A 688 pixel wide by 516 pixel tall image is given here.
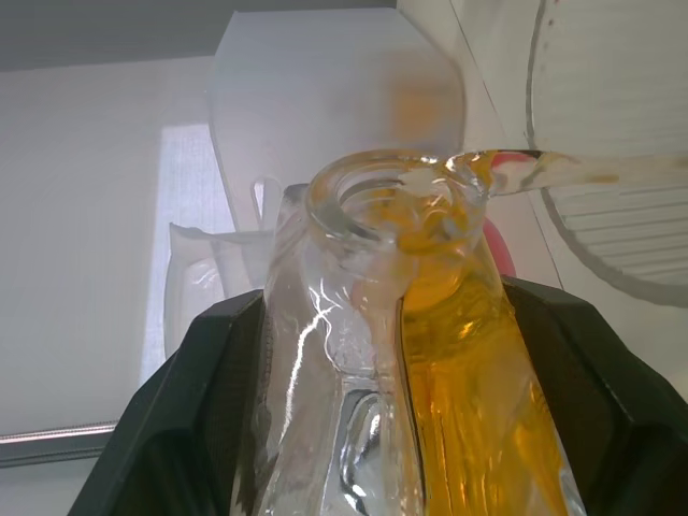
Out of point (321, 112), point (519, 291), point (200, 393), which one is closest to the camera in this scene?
point (200, 393)

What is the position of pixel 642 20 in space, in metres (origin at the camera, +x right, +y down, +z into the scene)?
(0.125, -0.098, 0.175)

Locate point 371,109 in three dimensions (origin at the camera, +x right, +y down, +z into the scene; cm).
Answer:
(2.5, -12.6, 36.2)

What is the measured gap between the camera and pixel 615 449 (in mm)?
61

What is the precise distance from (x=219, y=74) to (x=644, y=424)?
1.265 feet

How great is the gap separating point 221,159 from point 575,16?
27.4 centimetres

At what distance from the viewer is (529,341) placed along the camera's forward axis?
8.0 centimetres

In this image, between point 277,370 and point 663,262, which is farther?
point 663,262

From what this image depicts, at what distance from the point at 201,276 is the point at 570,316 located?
0.306 metres

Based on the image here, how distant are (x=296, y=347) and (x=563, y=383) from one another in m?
0.047

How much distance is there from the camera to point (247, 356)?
78 mm

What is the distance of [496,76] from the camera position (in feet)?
1.061

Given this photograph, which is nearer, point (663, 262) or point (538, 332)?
point (538, 332)

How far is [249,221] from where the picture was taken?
41.1cm

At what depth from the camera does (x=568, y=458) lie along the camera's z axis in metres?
0.070

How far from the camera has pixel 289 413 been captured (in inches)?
2.97

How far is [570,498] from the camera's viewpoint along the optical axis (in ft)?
0.224

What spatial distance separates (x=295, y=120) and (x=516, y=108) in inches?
6.79

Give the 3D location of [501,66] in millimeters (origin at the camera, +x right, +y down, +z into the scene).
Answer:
(117, -140, 310)

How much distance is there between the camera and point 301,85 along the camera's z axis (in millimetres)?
362

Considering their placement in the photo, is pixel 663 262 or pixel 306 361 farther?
pixel 663 262

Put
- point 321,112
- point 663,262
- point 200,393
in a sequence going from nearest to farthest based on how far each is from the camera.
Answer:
point 200,393 → point 663,262 → point 321,112

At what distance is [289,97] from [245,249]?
132 millimetres
